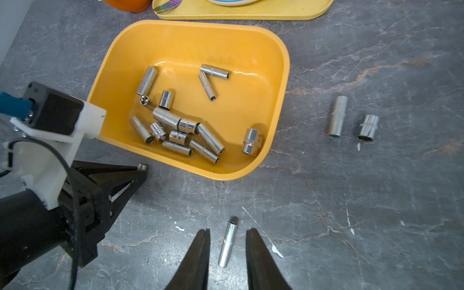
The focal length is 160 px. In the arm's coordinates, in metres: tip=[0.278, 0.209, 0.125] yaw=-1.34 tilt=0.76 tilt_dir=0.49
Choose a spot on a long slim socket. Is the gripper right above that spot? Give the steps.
Long slim socket: pixel (195, 145)
Spot straight below the gripper: (249, 213)
Offset right in the image ~ -0.070 m
Offset up in the image ~ 0.081 m
Image right, in the arm's axes = (cos(yaw), sin(yaw)) = (cos(-1.34), sin(-1.34)) = (0.229, -0.973)
Image up, in the arm's axes = (-sin(yaw), cos(yaw)) = (0.973, 0.229)
Move = offset right * image right + offset up * image up = -0.070 * (0.229, -0.973) + 0.081 * (0.973, 0.229) = (0.063, 0.087) m
New position = tip + move = (0.278, 0.209) + (0.063, 0.087) = (0.341, 0.296) m
Distance to move = sqrt(0.063**2 + 0.087**2) = 0.107 m
Lined up (within 0.02 m)? 0.107 >= 0.02, so no
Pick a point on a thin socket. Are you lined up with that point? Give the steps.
Thin socket: pixel (205, 132)
Spot straight below the gripper: (249, 213)
Offset right in the image ~ -0.055 m
Offset up in the image ~ 0.097 m
Image right, in the arm's axes = (cos(yaw), sin(yaw)) = (cos(-1.34), sin(-1.34)) = (0.229, -0.973)
Image up, in the arm's axes = (-sin(yaw), cos(yaw)) = (0.973, 0.229)
Move = offset right * image right + offset up * image up = -0.055 * (0.229, -0.973) + 0.097 * (0.973, 0.229) = (0.082, 0.076) m
New position = tip + move = (0.278, 0.209) + (0.082, 0.076) = (0.360, 0.285) m
Distance to move = sqrt(0.082**2 + 0.076**2) = 0.112 m
Lined up (within 0.02 m)? 0.112 >= 0.02, so no
